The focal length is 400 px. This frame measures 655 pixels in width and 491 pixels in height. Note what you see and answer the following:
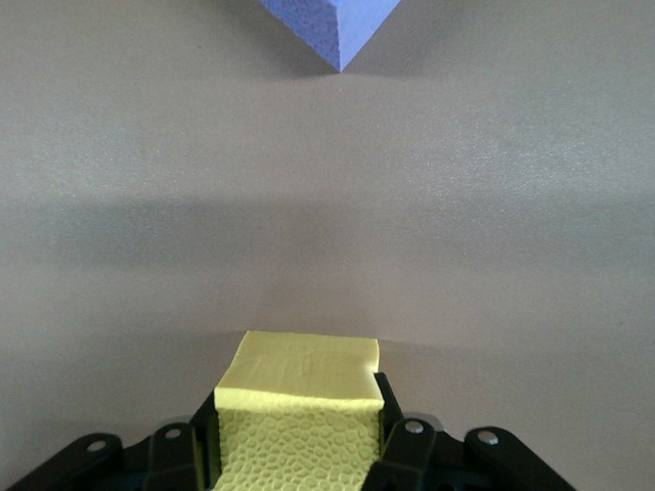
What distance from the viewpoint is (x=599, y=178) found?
0.170m

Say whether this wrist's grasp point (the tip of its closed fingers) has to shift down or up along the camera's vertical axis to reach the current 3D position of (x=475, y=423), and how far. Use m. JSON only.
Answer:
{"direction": "down", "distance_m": 0.024}

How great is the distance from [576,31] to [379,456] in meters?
0.183

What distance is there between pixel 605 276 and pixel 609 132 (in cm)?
6.3

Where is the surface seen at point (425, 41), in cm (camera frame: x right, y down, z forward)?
(4.0, -8.7, 16.6)

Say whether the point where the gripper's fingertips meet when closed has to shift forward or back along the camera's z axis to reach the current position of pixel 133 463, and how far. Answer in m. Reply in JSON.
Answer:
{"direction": "back", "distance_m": 0.058}

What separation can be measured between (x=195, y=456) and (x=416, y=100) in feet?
0.502

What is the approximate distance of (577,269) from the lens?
0.575ft

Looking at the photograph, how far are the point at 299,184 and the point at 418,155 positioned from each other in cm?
5.3

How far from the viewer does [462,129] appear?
0.557 feet

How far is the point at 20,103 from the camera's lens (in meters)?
0.176

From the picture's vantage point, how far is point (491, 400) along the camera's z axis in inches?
7.26

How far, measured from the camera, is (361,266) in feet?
0.587

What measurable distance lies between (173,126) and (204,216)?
4.2cm

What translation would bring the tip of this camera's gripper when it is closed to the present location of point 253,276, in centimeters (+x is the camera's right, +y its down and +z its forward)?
(-2.4, -4.6, 1.8)

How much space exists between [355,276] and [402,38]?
0.104 metres

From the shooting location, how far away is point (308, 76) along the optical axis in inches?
6.64

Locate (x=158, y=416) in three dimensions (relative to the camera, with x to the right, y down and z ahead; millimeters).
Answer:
(-84, 83, 192)

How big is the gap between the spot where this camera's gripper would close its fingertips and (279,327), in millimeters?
32

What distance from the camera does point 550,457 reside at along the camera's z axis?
0.187 meters

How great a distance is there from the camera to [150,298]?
0.185 meters

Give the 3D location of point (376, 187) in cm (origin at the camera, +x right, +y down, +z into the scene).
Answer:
(2.0, -2.6, 17.4)
